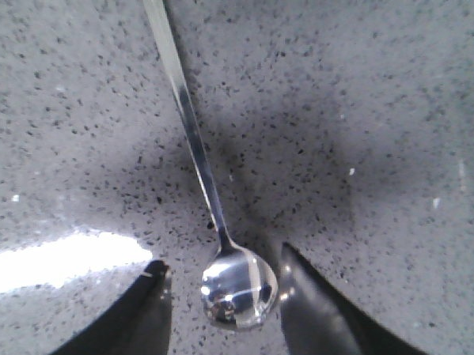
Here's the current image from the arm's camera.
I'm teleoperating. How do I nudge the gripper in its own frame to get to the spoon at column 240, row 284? 0.6 centimetres right, 4.4 centimetres down, 6.3 centimetres forward
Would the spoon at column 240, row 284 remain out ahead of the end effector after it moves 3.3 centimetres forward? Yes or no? yes
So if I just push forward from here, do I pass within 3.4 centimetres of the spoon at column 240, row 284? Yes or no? no
